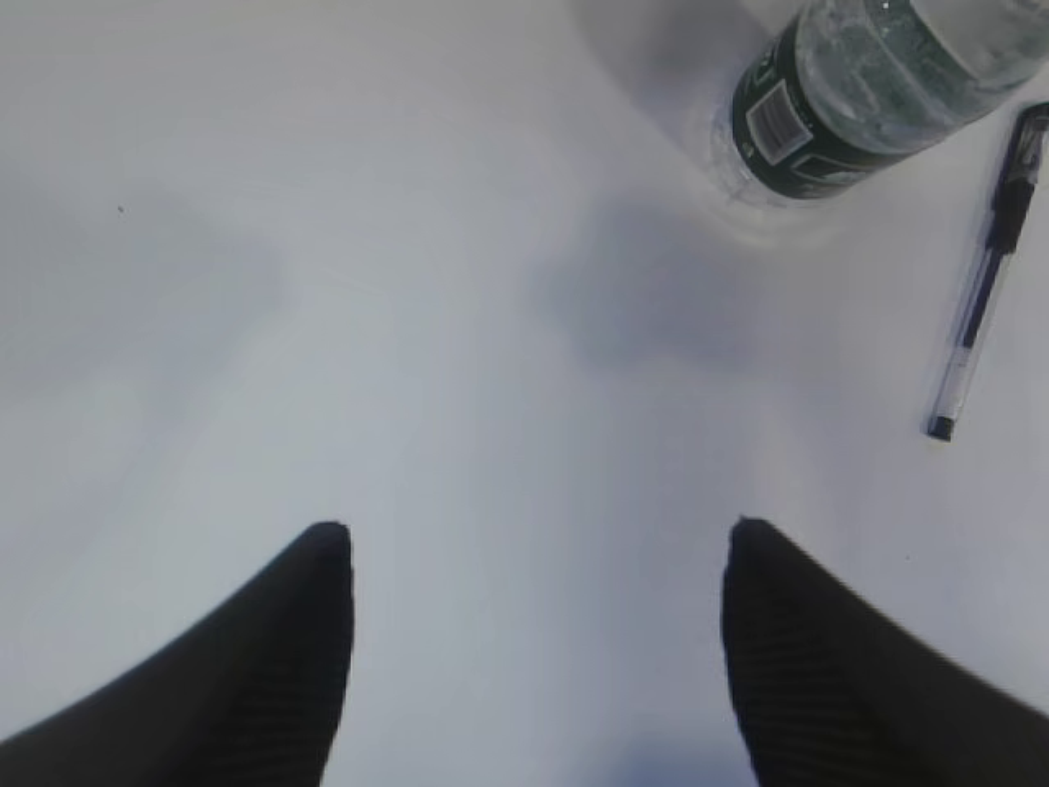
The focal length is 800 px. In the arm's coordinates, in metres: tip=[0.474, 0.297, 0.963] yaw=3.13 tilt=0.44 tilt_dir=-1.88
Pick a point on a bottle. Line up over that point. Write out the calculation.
Bottle: at (864, 82)
Spot straight below the gripper: (464, 475)
Gap right in the image: about 0.102 m
Gap up in the image: about 0.116 m
Image right, in the arm's axes = (cos(yaw), sin(yaw)) = (cos(3.13), sin(3.13)) = (-1.000, 0.012)
Image up, in the arm's axes = (-sin(yaw), cos(yaw)) = (-0.012, -1.000)
Move = gap right * image right + gap up * image up = 0.102 * (-1.000, 0.012) + 0.116 * (-0.012, -1.000) = (-0.103, -0.115) m
Goal = tip + move = (0.474, 0.297) + (-0.103, -0.115) = (0.371, 0.182) m
Distance to move = sqrt((-0.103)^2 + (-0.115)^2) = 0.154 m
Already lined up (within 0.02 m)? 0.154 >= 0.02, so no
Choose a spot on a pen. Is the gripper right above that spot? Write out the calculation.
Pen: at (1018, 181)
Spot straight below the gripper: (464, 475)
Gap right in the image: about 0.227 m
Gap up in the image: about 0.122 m
Image right, in the arm's axes = (cos(yaw), sin(yaw)) = (cos(3.13), sin(3.13)) = (-1.000, 0.012)
Image up, in the arm's axes = (-sin(yaw), cos(yaw)) = (-0.012, -1.000)
Move = gap right * image right + gap up * image up = 0.227 * (-1.000, 0.012) + 0.122 * (-0.012, -1.000) = (-0.228, -0.119) m
Goal = tip + move = (0.474, 0.297) + (-0.228, -0.119) = (0.246, 0.178) m
Distance to move = sqrt((-0.228)^2 + (-0.119)^2) = 0.257 m
Lined up (within 0.02 m)? 0.257 >= 0.02, so no
